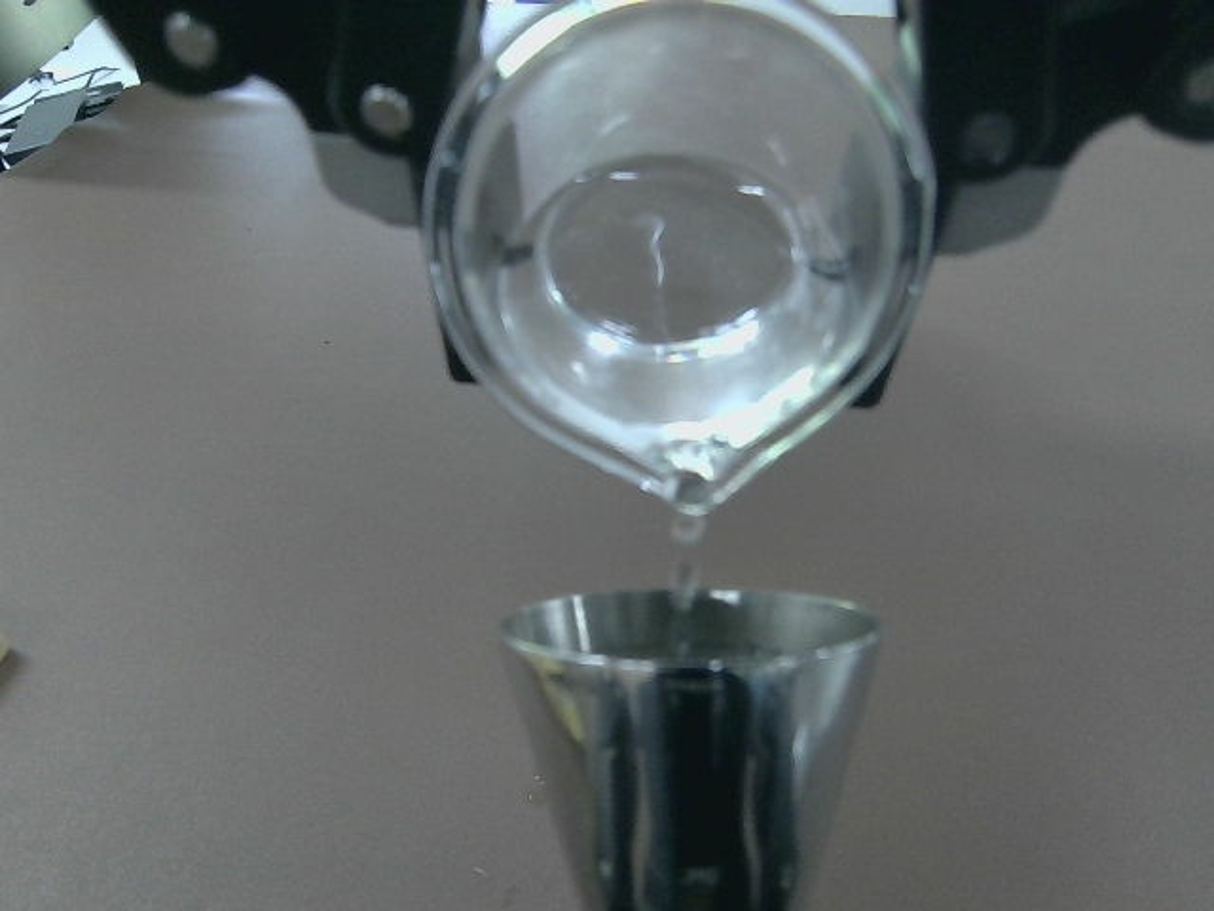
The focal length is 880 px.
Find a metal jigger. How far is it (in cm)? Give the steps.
Pixel: (693, 725)
Opposite edges: (535, 750), (846, 750)
Size in pixels = 846 − 535 = 311 px
Real size ≈ 3.6 cm
Depth = focal length × real size ÷ size in pixels = 880 × 3.6 ÷ 311 = 10.2 cm
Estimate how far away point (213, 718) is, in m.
0.316
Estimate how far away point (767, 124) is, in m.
0.109
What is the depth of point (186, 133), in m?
0.757
